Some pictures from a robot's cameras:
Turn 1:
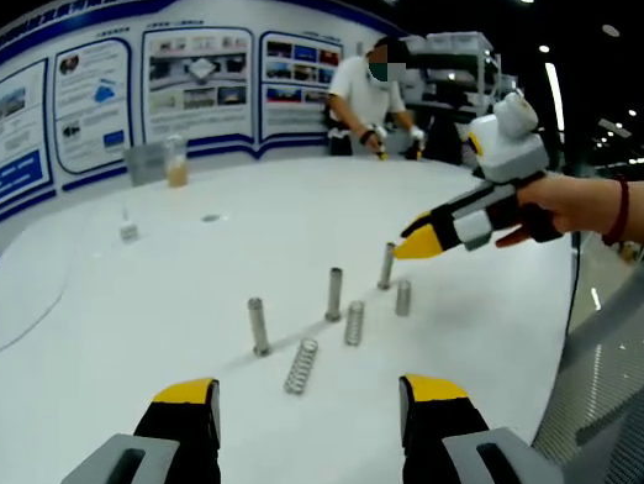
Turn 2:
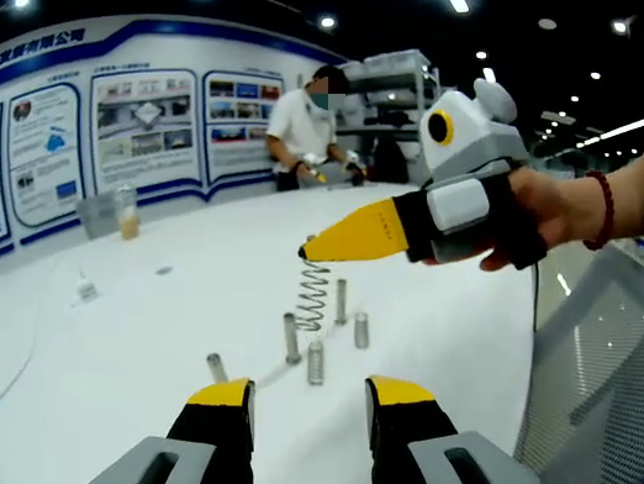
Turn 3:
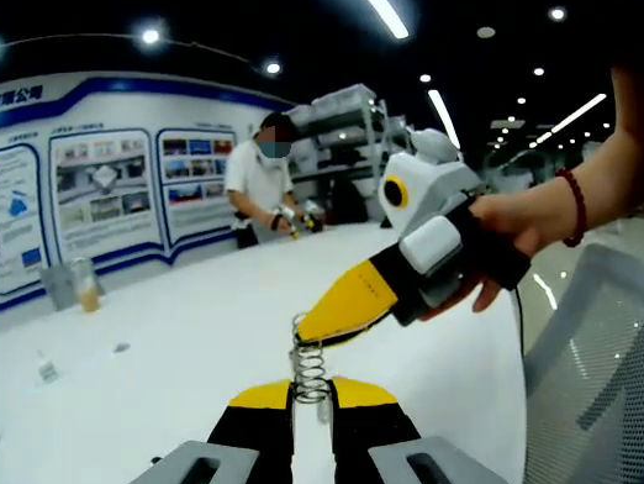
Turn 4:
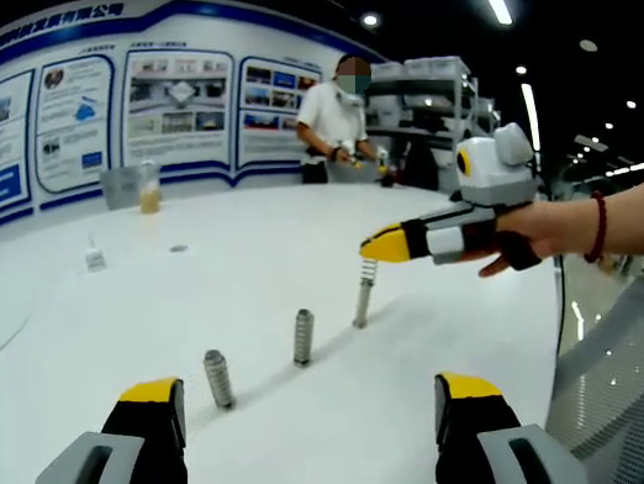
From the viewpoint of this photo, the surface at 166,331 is 0.24 metres away.
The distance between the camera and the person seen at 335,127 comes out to 1.54 metres.
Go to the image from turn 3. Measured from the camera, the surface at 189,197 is 2.24 metres away.
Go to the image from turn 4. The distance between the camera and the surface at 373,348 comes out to 0.25 metres.
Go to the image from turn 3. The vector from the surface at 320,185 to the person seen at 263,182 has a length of 1.98 metres.
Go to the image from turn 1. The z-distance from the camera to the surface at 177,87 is 1.58 metres.
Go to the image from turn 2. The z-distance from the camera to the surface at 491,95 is 0.14 metres.
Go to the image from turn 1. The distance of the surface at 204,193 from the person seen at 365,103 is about 1.19 metres.
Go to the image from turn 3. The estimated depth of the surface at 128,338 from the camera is 0.40 metres.
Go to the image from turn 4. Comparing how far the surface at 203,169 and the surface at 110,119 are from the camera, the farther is the surface at 203,169.
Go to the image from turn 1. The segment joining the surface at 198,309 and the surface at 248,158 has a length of 2.24 metres.
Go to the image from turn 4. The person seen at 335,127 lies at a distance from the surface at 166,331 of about 1.56 metres.
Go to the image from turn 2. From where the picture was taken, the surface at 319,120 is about 1.56 metres away.
